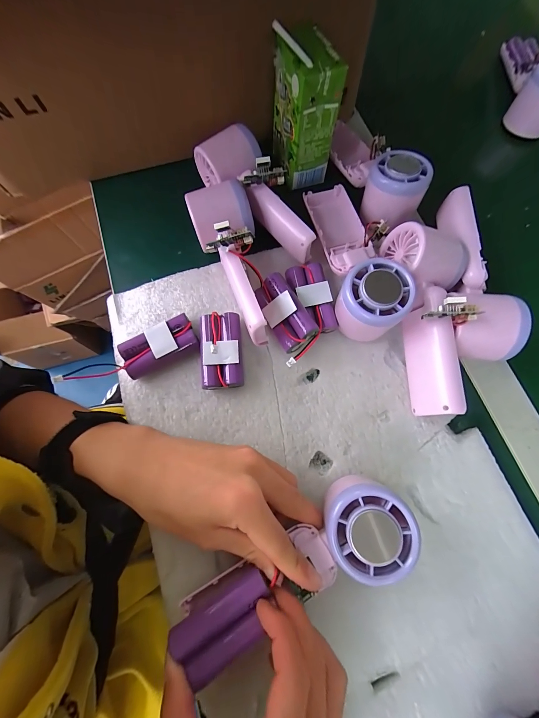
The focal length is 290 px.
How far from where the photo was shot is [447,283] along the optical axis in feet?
0.827

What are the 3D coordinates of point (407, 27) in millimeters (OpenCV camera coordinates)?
(374, -900, 786)

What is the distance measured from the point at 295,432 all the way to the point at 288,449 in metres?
0.014

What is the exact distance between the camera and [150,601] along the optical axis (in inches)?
12.20

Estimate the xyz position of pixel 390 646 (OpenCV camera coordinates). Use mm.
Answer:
(86, 205, 206)

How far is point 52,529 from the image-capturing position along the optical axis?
0.727 feet

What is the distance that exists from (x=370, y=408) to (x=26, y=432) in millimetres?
294

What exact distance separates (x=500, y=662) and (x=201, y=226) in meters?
0.415

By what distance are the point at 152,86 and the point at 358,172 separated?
22.5 cm

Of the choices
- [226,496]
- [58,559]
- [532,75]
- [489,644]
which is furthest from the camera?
[532,75]

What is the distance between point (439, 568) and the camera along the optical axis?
0.219m

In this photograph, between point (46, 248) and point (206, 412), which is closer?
point (206, 412)

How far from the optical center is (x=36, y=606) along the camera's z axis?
20.7cm

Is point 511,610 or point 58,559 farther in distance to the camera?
point 58,559

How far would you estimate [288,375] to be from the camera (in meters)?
0.264

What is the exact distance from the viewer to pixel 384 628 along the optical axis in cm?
20.9

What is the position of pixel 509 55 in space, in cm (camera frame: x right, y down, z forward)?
(32.8, -41.5, 39.6)

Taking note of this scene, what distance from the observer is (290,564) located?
18.0 cm

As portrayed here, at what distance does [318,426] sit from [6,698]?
0.233 meters

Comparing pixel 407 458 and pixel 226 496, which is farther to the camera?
pixel 407 458

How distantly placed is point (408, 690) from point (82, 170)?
545mm

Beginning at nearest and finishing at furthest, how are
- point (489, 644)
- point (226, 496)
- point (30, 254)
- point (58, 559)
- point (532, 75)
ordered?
point (226, 496)
point (489, 644)
point (58, 559)
point (532, 75)
point (30, 254)

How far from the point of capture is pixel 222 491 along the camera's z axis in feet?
0.567
